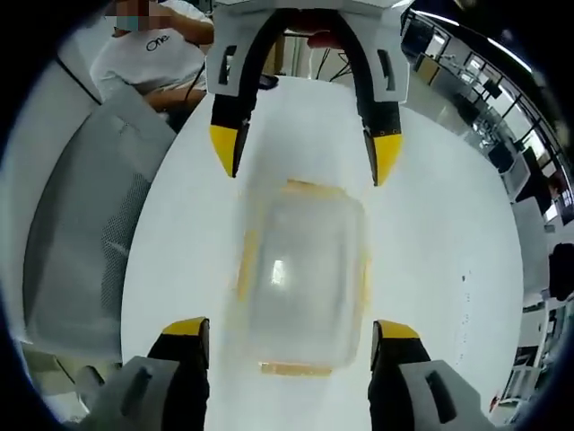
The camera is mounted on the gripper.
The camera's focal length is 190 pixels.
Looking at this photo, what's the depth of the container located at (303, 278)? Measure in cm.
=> 22.6
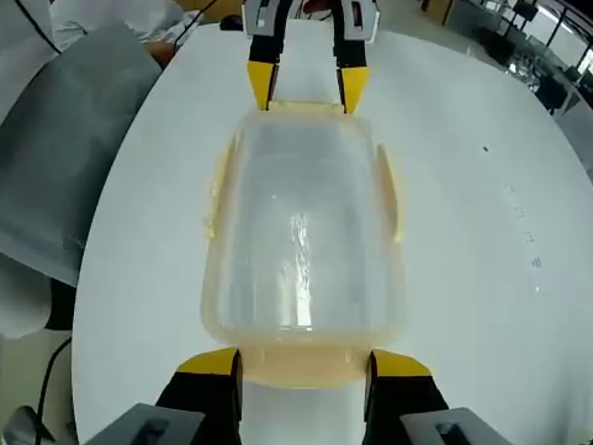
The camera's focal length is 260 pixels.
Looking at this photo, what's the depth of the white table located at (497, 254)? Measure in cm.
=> 25.9
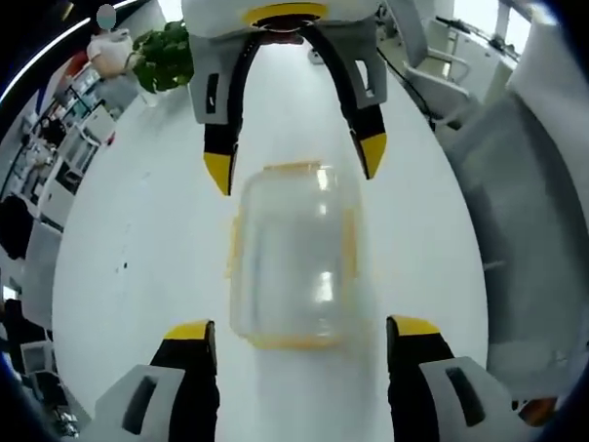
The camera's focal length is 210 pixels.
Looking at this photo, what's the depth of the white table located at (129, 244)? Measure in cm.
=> 30.1
